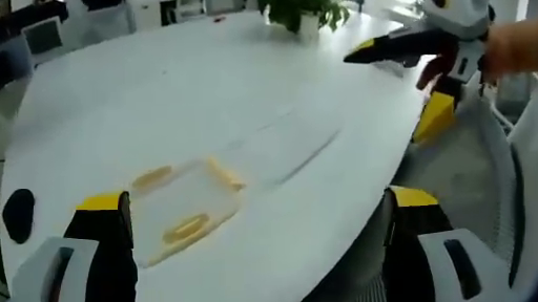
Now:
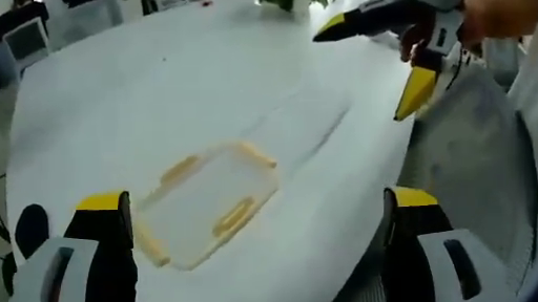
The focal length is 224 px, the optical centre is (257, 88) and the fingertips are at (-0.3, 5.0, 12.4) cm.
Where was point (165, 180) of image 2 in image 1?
[137, 185]
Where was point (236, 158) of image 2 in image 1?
[205, 177]
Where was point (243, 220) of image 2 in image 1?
[199, 234]
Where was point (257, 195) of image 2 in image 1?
[215, 214]
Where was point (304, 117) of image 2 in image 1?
[286, 141]
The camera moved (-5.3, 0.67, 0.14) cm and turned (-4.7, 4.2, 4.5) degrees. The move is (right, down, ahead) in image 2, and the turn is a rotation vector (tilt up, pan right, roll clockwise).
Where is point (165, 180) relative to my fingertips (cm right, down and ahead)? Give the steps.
In image 1: (137, 185)
Lens distortion: too large to triangulate
Depth ≈ 24.6 cm
Right of the camera ≈ -11.6 cm
Down from the camera ≈ 11.5 cm
Offset = (right, down, depth) - fingertips = (-11.6, 11.5, 24.6) - (-0.3, 5.0, 12.4) = (-11.3, 6.5, 12.2) cm
Is that point where the fingertips would close? no
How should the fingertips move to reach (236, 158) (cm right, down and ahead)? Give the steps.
In image 1: (205, 177)
Lens distortion: small
Without the rotation = (205, 177) rotated by (4.7, -4.2, -4.5) degrees = (196, 162)
Shift in x = 196 - 236 = -40 px
Pixels from centre = 196 - 257 = -61 px
Depth = (focal length × move right - pixels from centre × move ahead) / shift = (224 × (-5.3) - (-61) × 0.14) / (-40) = (-1187.2 - (-8.54)) / (-40) = -1178.66 / (-40) = 29.5 cm
Right of the camera ≈ -2.9 cm
Down from the camera ≈ 9.6 cm
Offset = (right, down, depth) - fingertips = (-2.9, 9.6, 29.5) - (-0.3, 5.0, 12.4) = (-2.6, 4.6, 17.1) cm
Is that point where the fingertips would close? no
